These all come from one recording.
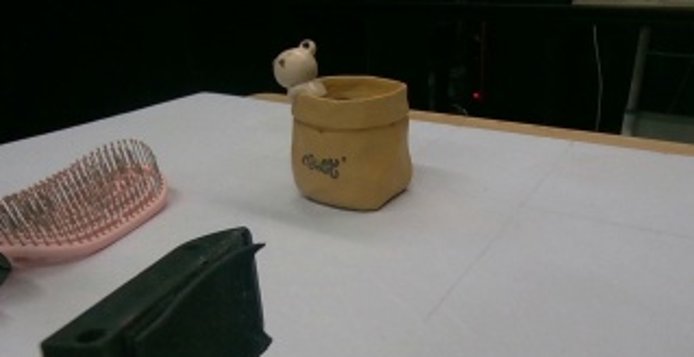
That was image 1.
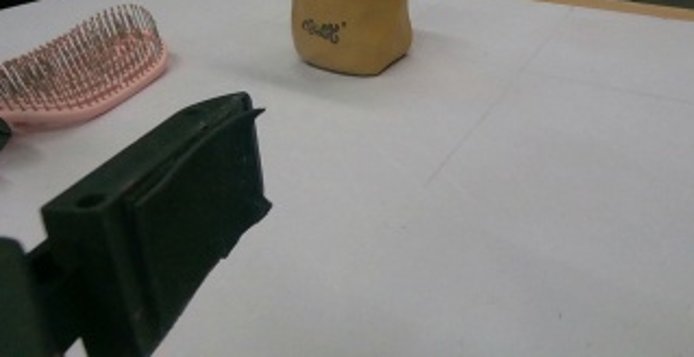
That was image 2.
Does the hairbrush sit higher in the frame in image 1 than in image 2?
no

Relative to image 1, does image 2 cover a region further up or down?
down

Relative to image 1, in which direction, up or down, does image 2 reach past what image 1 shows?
down

